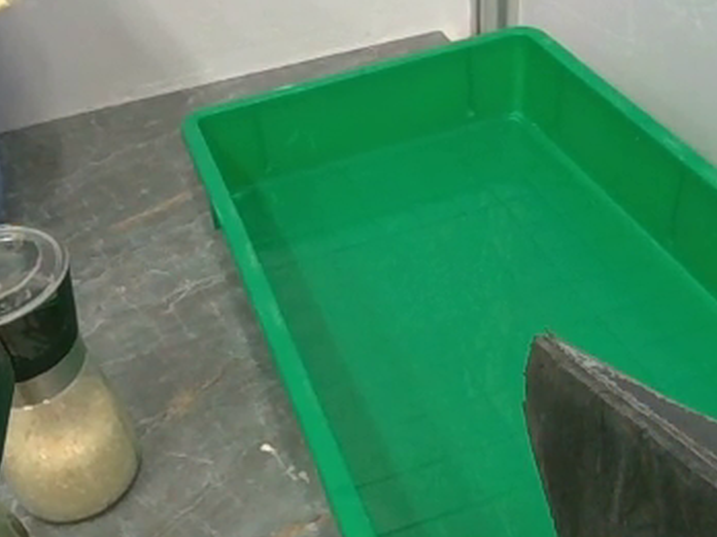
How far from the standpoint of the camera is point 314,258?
532 millimetres

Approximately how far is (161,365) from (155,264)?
8.8 centimetres

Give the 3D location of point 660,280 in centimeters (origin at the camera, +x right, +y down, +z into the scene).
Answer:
(16.0, 0.6, 49.5)

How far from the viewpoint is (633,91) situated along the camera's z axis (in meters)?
0.585

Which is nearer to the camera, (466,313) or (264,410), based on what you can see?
(264,410)

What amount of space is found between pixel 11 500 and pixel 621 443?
37.4 cm

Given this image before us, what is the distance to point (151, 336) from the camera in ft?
1.624

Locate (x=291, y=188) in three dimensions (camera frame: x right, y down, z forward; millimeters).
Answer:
(-45, -53, 586)

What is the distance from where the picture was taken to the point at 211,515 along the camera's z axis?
1.323ft

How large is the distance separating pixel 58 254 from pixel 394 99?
1.011 ft

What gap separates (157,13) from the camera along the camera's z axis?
0.674 m

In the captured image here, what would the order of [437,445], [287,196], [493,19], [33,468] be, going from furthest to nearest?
[493,19] > [287,196] > [437,445] > [33,468]

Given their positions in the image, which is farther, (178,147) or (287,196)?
(178,147)

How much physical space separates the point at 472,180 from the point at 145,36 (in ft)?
0.948

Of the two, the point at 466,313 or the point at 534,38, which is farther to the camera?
the point at 534,38

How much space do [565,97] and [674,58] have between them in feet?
0.222

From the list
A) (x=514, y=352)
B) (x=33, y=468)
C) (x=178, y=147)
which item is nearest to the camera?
(x=33, y=468)

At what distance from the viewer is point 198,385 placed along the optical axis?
46.5 centimetres

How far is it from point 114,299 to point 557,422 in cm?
42.2

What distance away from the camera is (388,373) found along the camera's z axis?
0.460 m

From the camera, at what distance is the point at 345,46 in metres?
0.744

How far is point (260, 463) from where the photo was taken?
42.4 cm

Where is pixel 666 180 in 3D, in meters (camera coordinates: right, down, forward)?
(0.163, -0.048, 0.493)
